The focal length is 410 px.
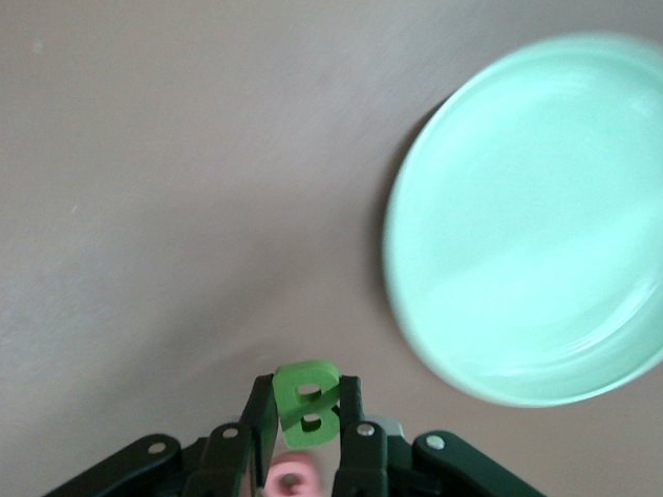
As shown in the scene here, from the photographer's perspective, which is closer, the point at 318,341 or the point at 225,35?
the point at 225,35

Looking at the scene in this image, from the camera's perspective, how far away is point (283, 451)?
0.258 metres

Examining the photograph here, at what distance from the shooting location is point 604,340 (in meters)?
0.250

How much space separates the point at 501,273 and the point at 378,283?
0.075 meters

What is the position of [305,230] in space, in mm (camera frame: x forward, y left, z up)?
(232, 15, 10)

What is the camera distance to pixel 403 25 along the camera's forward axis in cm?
21.6

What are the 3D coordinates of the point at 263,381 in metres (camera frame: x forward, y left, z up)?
(0.152, 0.025, -0.050)

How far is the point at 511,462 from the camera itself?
273mm

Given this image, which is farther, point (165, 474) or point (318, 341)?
point (318, 341)

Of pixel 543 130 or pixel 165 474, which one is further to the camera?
pixel 543 130

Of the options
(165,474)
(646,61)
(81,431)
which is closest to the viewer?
(165,474)

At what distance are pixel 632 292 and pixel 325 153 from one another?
0.209 meters

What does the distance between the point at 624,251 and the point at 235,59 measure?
10.00 inches

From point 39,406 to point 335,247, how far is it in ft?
0.649

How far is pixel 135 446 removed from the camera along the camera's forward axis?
0.109m

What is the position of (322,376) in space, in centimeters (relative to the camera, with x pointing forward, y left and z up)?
(15.0, 0.3, -4.8)

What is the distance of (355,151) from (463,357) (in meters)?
0.136

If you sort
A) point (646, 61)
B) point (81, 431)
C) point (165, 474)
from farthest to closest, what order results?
1. point (81, 431)
2. point (646, 61)
3. point (165, 474)

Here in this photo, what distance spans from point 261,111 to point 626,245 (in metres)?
0.232

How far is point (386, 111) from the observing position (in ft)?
0.733

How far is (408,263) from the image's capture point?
230 millimetres

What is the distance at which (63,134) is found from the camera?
212 mm

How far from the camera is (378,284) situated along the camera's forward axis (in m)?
0.241
